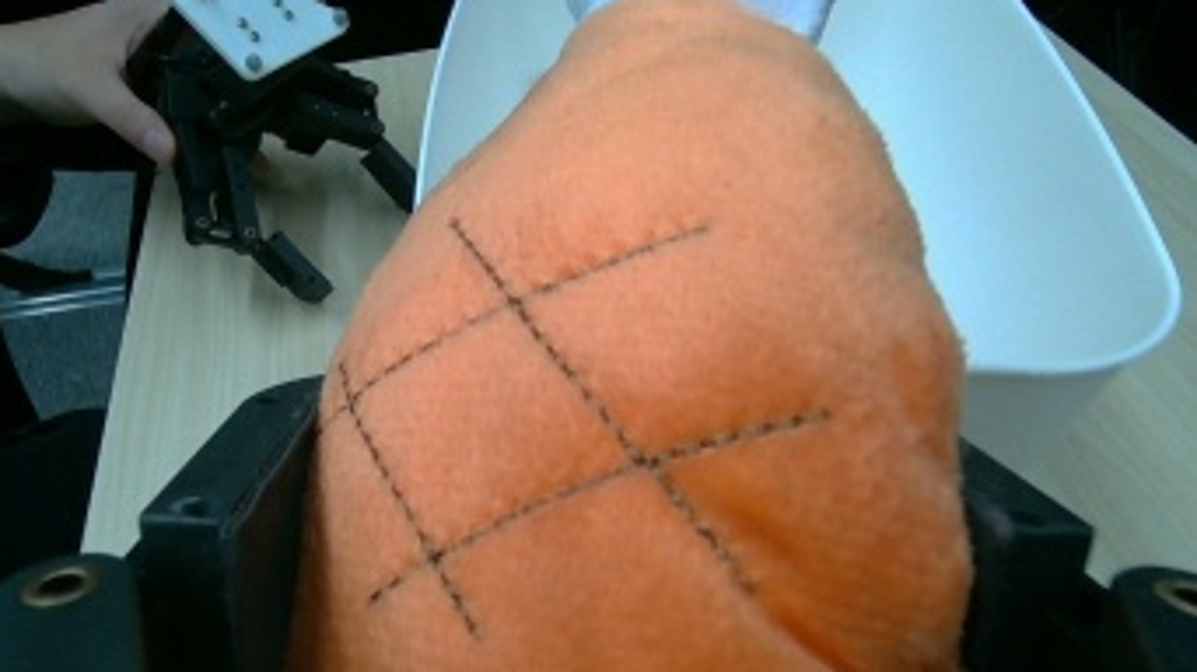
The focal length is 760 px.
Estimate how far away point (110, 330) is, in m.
1.253
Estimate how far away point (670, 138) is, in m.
0.064
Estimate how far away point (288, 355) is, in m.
0.376
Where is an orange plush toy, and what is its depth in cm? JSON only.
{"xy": [638, 561], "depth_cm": 5.7}
